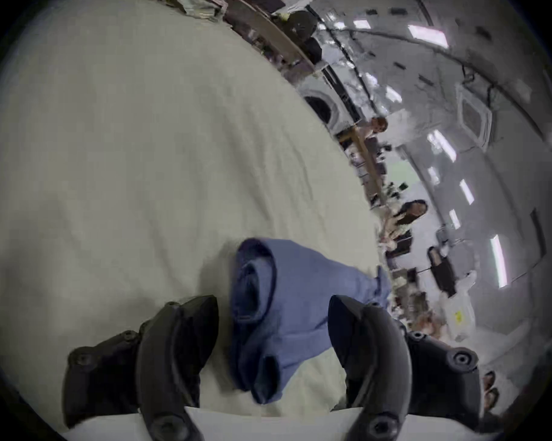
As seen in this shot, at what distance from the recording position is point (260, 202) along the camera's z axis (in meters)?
0.252

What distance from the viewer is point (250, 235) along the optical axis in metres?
0.212

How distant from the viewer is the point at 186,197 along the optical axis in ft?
0.507

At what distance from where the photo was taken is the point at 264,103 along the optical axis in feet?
1.323

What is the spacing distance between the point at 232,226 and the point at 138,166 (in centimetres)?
12.0

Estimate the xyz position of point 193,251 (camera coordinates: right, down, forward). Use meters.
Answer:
(-0.076, 0.029, 0.146)

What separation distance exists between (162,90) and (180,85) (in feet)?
0.136

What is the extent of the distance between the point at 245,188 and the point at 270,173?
0.278ft

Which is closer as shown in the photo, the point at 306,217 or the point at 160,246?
the point at 160,246

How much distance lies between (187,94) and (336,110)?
4.255 ft

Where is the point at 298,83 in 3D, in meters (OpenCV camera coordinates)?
(0.160, -0.941, 0.941)

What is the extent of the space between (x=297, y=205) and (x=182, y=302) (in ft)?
0.886

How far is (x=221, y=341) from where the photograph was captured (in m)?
0.127

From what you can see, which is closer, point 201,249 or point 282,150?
point 201,249

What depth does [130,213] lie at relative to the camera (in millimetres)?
106

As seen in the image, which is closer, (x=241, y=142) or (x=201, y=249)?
(x=201, y=249)

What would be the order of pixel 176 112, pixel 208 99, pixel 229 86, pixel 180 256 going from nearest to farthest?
1. pixel 180 256
2. pixel 176 112
3. pixel 208 99
4. pixel 229 86

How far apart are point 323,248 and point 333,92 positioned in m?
1.210

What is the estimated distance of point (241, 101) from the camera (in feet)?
1.015

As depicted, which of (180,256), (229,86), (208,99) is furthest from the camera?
(229,86)

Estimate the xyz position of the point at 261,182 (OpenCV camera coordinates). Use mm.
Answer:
(-23, -60, 268)

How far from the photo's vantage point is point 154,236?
11.9 cm

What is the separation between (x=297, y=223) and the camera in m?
0.318
